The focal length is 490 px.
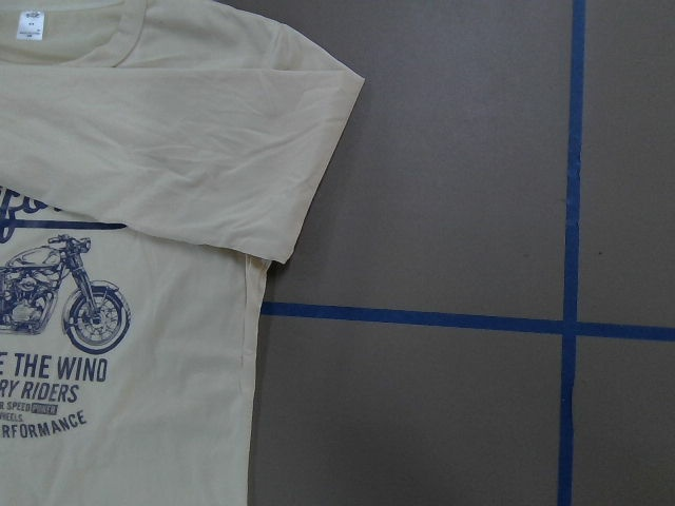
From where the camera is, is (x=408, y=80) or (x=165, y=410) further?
(x=408, y=80)

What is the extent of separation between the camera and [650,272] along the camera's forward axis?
36.1 centimetres

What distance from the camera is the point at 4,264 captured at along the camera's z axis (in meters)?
0.375

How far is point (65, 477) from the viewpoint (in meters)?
0.357

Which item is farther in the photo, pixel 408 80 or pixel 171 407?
pixel 408 80

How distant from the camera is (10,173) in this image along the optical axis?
0.380m

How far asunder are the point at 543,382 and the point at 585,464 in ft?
0.211

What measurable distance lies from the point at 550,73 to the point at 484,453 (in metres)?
0.293

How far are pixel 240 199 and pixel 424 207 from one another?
5.46 inches

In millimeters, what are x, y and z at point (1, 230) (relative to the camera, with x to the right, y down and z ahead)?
(-262, -16, 378)

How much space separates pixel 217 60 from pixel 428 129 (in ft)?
0.576

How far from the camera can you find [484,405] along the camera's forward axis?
1.169 ft

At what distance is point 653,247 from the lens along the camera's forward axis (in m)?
0.363

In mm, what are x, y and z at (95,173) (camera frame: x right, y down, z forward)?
(-187, -60, 374)

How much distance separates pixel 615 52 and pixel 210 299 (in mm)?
366

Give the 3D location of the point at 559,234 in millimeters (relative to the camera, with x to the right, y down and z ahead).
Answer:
(166, -13, 367)

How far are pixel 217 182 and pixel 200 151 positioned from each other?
0.029 metres

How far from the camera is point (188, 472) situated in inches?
13.95

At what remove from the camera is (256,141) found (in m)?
0.371

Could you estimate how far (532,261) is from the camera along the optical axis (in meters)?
0.365
